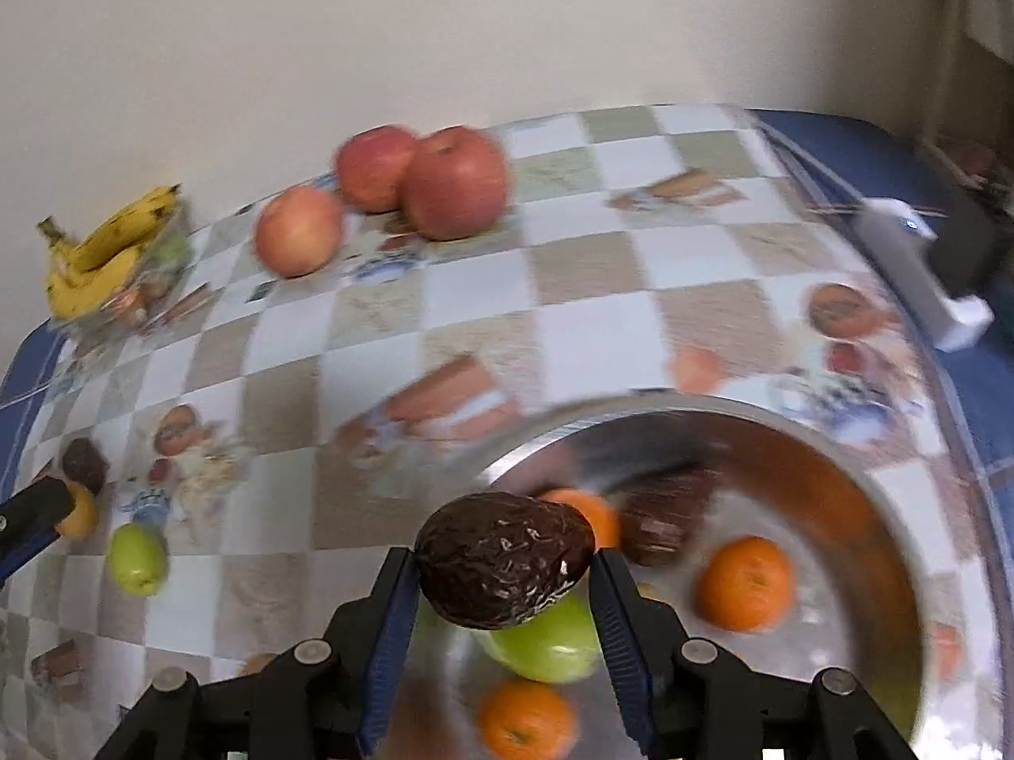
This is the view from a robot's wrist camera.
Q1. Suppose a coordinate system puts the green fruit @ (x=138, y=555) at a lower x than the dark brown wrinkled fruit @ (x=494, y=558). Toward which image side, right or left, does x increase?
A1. Right.

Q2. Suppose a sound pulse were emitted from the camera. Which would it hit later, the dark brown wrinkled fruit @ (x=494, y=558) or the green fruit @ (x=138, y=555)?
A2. The green fruit.

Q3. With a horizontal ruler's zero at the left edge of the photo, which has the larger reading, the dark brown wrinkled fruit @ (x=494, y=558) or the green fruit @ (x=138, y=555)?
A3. The dark brown wrinkled fruit.

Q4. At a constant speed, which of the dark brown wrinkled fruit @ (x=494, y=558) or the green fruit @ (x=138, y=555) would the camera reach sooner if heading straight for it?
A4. The dark brown wrinkled fruit.

